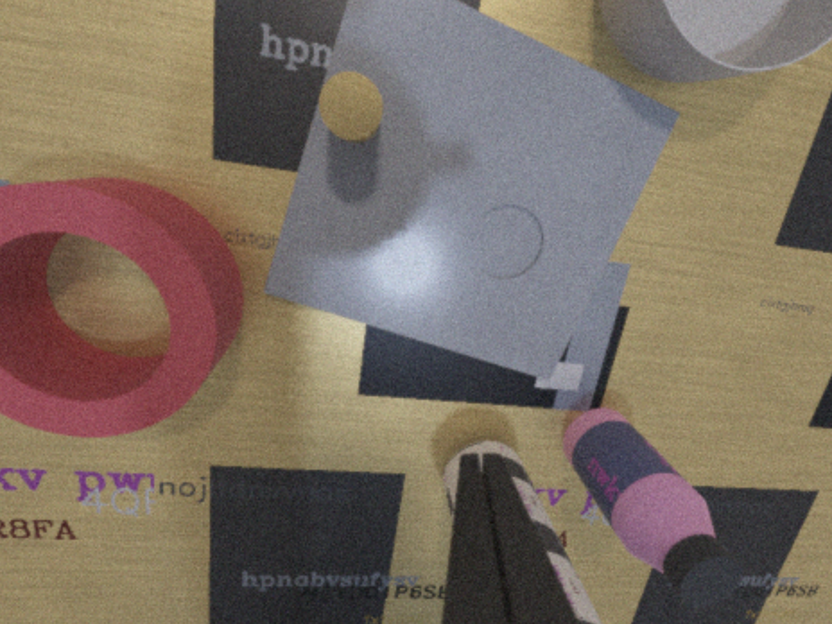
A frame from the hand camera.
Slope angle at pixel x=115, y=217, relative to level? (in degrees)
0
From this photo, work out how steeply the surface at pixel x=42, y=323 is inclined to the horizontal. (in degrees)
90
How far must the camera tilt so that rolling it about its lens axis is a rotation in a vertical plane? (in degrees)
71
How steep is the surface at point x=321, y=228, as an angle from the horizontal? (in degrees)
0
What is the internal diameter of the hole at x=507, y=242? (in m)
0.040
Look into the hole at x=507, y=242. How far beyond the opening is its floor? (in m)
0.003
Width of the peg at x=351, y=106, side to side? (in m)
0.024
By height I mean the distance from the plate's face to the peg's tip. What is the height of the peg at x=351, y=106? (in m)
0.048
